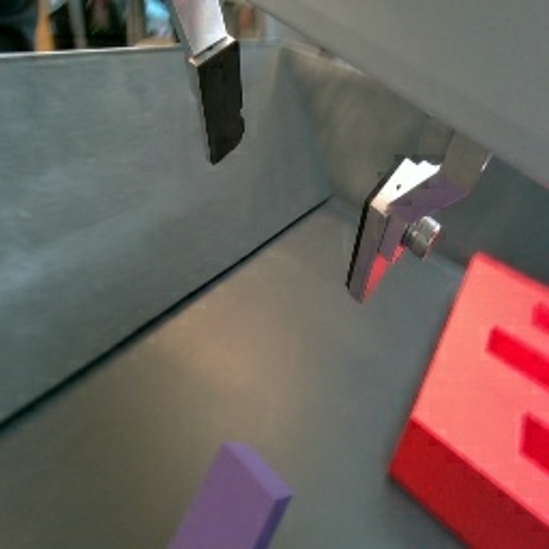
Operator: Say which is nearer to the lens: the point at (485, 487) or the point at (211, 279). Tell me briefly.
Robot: Looks like the point at (485, 487).
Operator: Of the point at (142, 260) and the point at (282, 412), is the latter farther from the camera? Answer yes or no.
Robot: no
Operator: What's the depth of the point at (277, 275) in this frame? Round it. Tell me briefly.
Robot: Its depth is about 39 cm.
